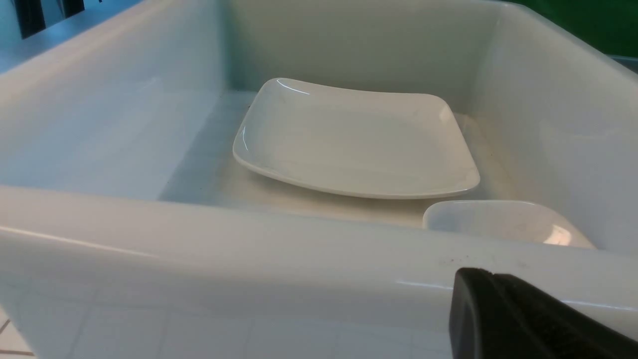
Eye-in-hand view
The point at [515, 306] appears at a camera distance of 3.7 in.
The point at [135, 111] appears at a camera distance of 13.0 in.
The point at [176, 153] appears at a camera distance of 16.1 in.
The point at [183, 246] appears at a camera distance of 4.9 in.
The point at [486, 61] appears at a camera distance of 21.1 in.
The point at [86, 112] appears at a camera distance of 10.6 in.
